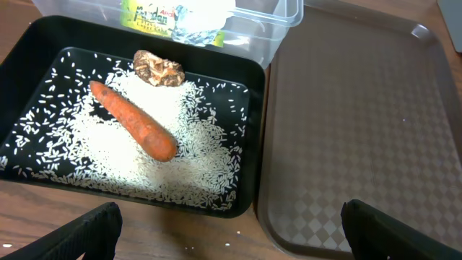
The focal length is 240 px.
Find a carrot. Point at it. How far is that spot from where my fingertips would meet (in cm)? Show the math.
Where the fingertips would meet: pixel (230, 213), depth ≈ 9.5 cm
Carrot: pixel (156, 141), depth ≈ 23.5 cm
Ahead = object depth - fingertip depth = 23.5 - 9.5 = 14.0 cm
Right of the fingertips ≈ -7.6 cm
Down from the fingertips ≈ -2.3 cm
Straight-line distance = sqrt(ahead^2 + right^2 + down^2) = sqrt(14.0^2 + (-7.6)^2 + (-2.3)^2) = 16.1 cm
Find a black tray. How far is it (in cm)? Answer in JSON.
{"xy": [56, 35], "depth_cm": 28.0}
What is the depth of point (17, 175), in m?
0.228
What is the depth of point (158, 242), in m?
0.226
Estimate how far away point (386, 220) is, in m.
0.073
